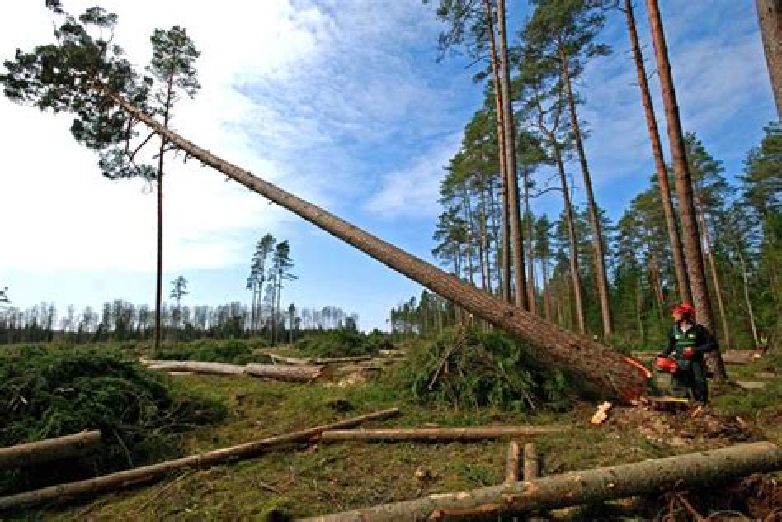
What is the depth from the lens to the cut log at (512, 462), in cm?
344.6
